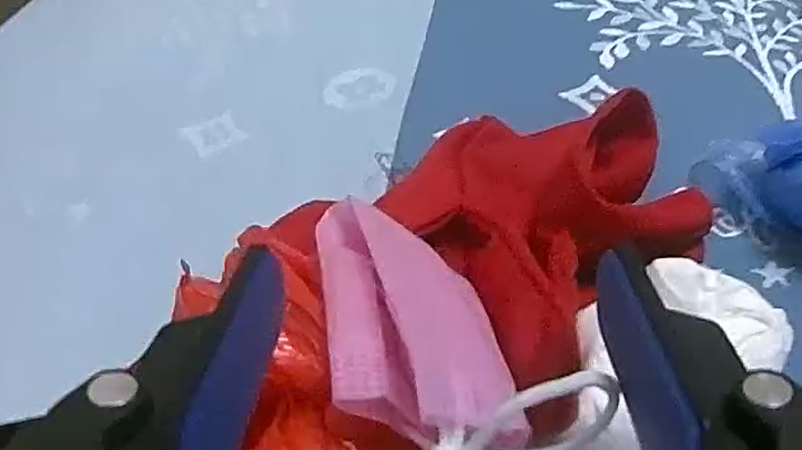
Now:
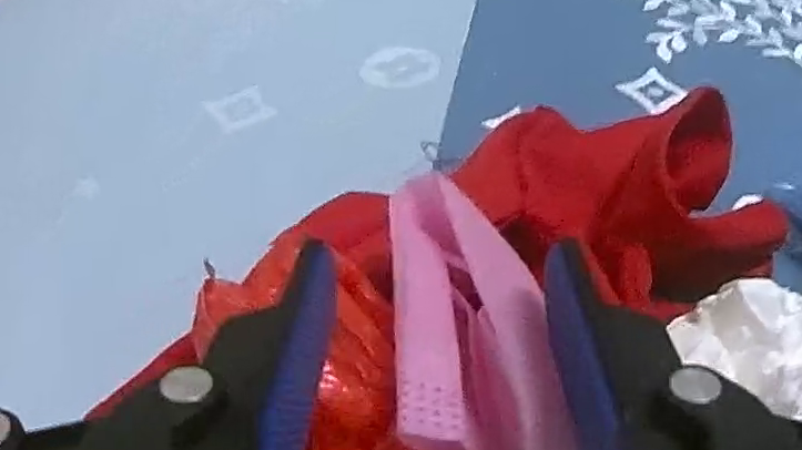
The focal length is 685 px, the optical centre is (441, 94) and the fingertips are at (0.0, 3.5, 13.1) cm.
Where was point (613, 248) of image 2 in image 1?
[543, 239]
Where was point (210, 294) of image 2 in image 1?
[186, 287]
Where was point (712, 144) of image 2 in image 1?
[638, 142]
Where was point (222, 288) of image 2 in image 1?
[198, 283]
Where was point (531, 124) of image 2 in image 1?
[473, 132]
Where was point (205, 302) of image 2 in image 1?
[182, 294]
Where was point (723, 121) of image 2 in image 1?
[649, 121]
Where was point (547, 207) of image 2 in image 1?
[485, 205]
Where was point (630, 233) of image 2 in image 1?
[557, 225]
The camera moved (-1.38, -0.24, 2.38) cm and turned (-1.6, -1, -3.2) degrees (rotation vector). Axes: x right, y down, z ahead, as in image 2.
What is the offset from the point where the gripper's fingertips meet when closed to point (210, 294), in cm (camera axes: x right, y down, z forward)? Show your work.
Same point in image 1: (186, 287)
Lens distortion: noticeable, but triangulation still works here
With the camera's turn undone = (186, 287) rotated by (1.6, 1, 3.2) degrees = (192, 251)
Shift in y = 251 - 294 = -43 px
Pixels from centre = 251 - 94 = 157 px
Depth = (focal length × move down - pixels from centre × move ahead) / shift = (685 × (-0.24) - 157 × 2.38) / (-43) = (-164.4 - 373.66) / (-43) = -538.06 / (-43) = 12.5 cm
Right of the camera ≈ -4.5 cm
Down from the camera ≈ 3.9 cm
Offset = (right, down, depth) - fingertips = (-4.5, 3.9, 12.5) - (0.0, 3.5, 13.1) = (-4.5, 0.4, -0.6) cm
Between the fingers? maybe
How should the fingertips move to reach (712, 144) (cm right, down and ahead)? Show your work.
Same point in image 1: (638, 142)
Lens distortion: too large to triangulate
Depth ≈ 19.9 cm
Right of the camera ≈ 8.4 cm
Down from the camera ≈ 1.5 cm
Offset = (right, down, depth) - fingertips = (8.4, 1.5, 19.9) - (0.0, 3.5, 13.1) = (8.4, -2.0, 6.8) cm
Between the fingers? no
